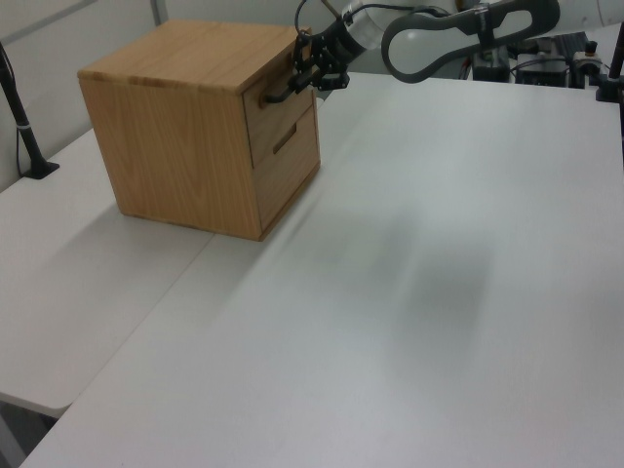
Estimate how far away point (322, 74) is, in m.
1.119
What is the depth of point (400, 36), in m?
0.899
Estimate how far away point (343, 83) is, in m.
1.125
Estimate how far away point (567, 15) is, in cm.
83.6
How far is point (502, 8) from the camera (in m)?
0.841
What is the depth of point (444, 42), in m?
0.883
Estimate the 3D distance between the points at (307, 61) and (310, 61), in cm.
0.6
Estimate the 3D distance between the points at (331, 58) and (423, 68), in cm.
24.2
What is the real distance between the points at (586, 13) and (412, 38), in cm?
24.1
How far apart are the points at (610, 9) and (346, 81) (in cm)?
46.3
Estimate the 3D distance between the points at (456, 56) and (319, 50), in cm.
29.5
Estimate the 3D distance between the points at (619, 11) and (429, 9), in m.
0.277
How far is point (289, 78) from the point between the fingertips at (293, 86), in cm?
2.2
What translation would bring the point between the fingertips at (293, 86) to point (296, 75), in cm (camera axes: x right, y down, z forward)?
0.7, -1.3, -3.1
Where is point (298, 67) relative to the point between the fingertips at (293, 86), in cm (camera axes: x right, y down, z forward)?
1.1, -2.5, -4.3
